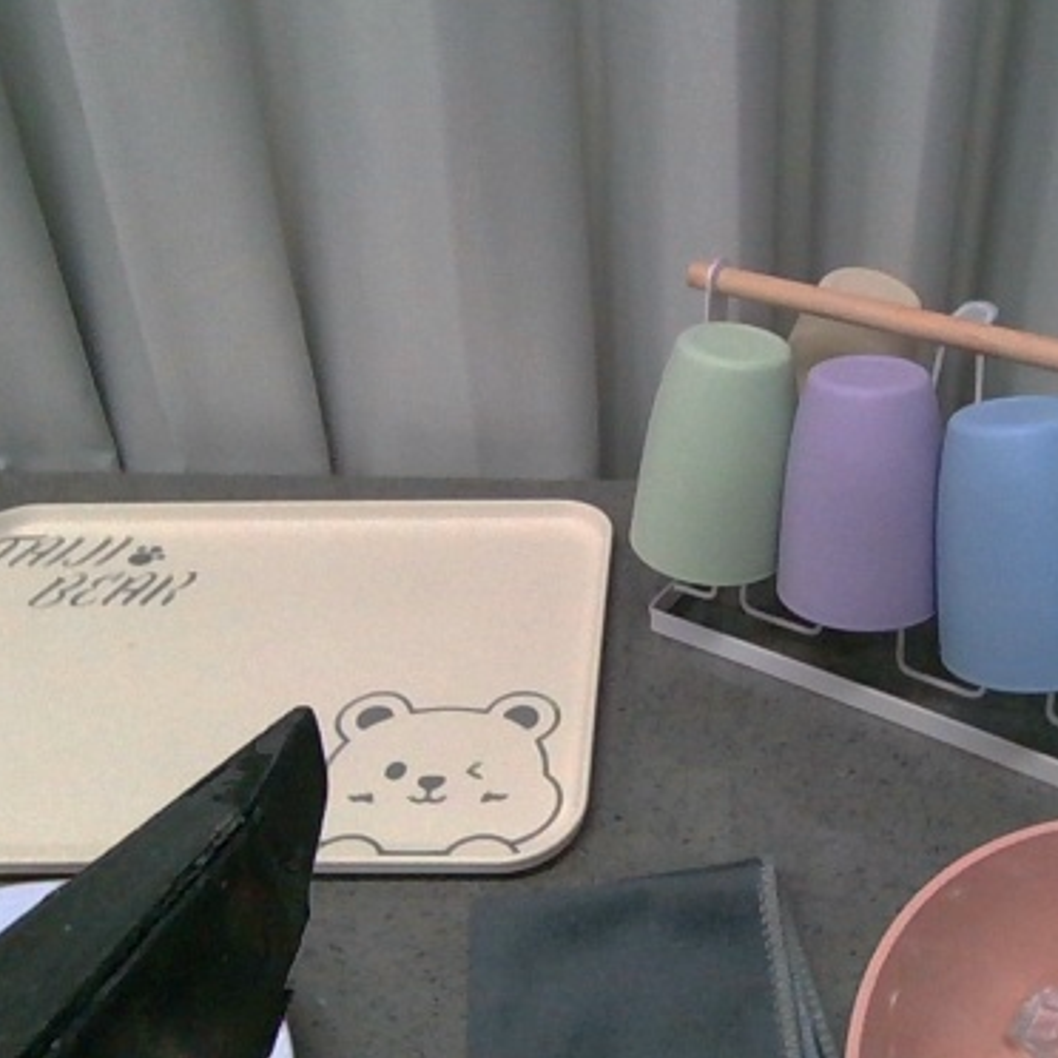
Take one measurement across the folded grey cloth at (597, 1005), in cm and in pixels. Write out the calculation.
Real size ≈ 12.4 cm
Endpoints: (467, 1005), (820, 1005)
Apparent size = 820 − 467 = 353 px
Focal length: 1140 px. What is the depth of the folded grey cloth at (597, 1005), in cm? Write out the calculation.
Distance from the camera = focal length × real size / apparent size = 1140 × 12.4 / 353 = 40.0 cm
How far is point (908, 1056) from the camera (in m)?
0.33
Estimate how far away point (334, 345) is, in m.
0.70
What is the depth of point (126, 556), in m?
0.66
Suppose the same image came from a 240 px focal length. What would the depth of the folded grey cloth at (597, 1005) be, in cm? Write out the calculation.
Distance from the camera = focal length × real size / apparent size = 240 × 12.4 / 353 = 8.4 cm
